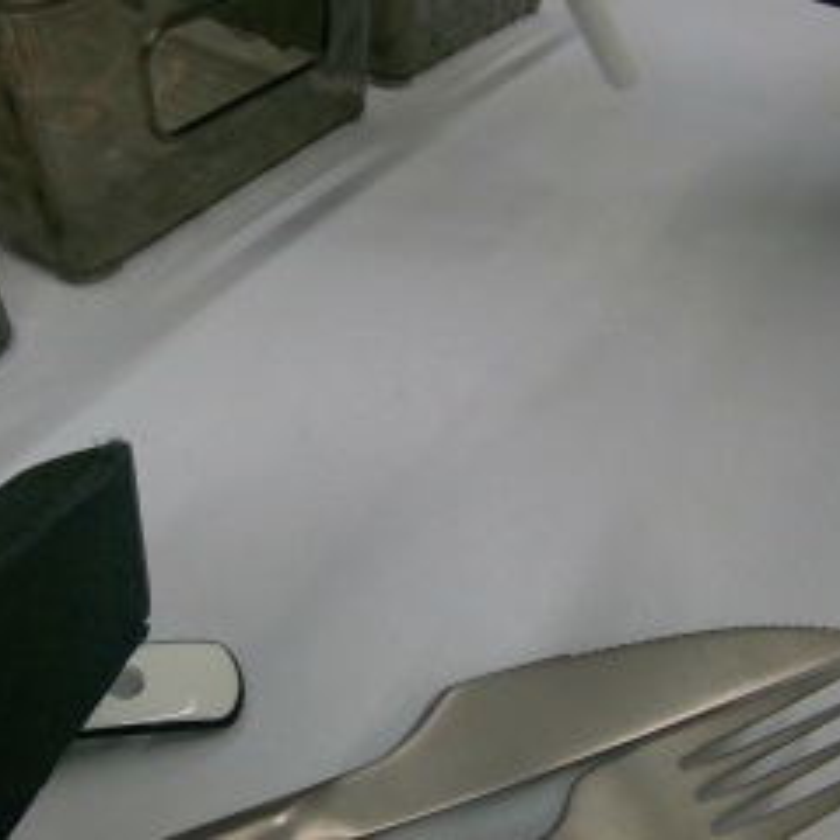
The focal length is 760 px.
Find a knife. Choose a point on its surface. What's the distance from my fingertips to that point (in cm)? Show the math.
Where the fingertips would meet: at (513, 464), depth ≈ 11.2 cm
Knife: at (512, 726), depth ≈ 14.3 cm
Ahead = object depth - fingertip depth = 14.3 - 11.2 = 3.1 cm
Right of the fingertips ≈ 0.3 cm
Down from the fingertips ≈ 5.2 cm
Straight-line distance = √(ahead² + right² + down²) = √(3.1² + 0.3² + 5.2²) = 6.1 cm
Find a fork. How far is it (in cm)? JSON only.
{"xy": [670, 792], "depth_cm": 13.9}
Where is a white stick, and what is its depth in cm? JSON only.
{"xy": [617, 57], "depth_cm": 38.5}
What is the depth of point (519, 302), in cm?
23.8
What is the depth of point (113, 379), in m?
0.196
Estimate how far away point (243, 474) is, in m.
0.180
